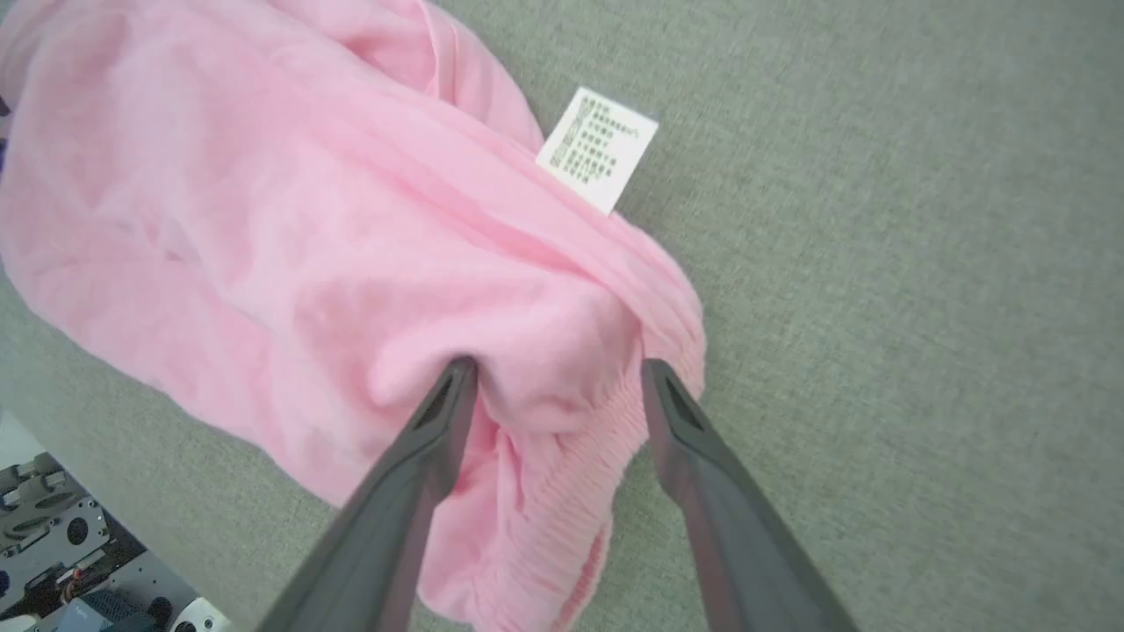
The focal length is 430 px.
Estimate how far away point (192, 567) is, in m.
0.164
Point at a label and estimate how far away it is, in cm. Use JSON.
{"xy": [598, 149], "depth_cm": 12.4}
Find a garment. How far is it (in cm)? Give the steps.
Location: (262, 219)
Edges: (210, 425), (489, 53)
Apparent size = sqrt((489 - 210)**2 + (425 - 53)**2) = 465 px
True size ~ 16.5 cm
Distance from the camera = focal length * true size / apparent size = 430 * 16.5 / 465 = 15.3 cm
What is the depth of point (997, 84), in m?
0.151
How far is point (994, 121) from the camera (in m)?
0.147
